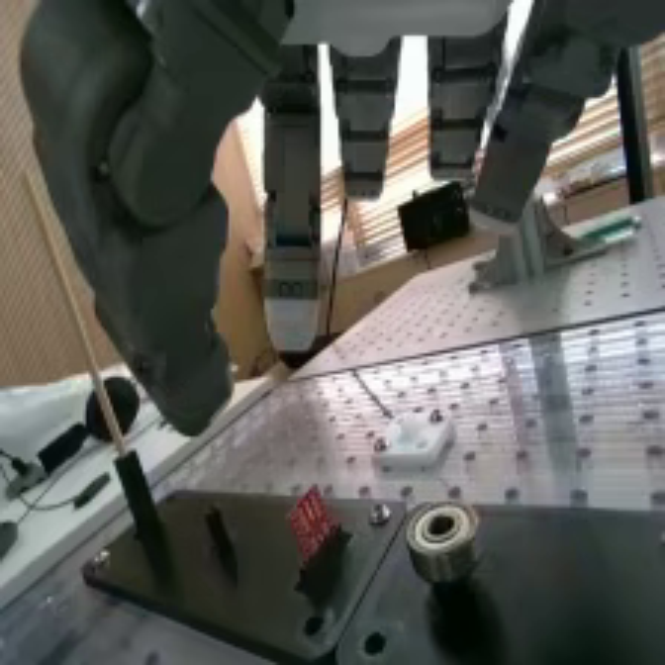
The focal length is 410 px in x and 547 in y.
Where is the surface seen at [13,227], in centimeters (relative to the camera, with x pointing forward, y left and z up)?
(210.7, 168.9, 41.1)

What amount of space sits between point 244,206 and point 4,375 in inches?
79.85

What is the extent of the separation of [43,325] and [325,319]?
1805 millimetres

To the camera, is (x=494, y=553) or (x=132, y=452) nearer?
(x=494, y=553)

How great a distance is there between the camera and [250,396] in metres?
0.794

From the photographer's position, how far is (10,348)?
80.07 inches

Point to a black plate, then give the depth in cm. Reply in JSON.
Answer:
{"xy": [247, 568], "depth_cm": 18.6}

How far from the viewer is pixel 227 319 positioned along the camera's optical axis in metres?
3.235

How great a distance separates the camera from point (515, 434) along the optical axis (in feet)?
0.681

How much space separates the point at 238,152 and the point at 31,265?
1886 mm

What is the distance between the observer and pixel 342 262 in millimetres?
3058

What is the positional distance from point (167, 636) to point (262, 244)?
3476 mm

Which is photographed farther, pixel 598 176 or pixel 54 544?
pixel 598 176

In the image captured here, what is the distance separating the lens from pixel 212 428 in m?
0.713

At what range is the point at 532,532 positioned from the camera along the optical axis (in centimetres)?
14.1

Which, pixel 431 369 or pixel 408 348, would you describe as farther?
pixel 408 348

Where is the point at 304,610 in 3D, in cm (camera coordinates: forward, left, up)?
(15.1, 1.2, -7.8)

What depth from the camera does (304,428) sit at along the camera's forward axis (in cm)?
32.7

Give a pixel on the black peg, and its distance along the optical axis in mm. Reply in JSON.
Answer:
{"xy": [221, 535], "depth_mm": 211}
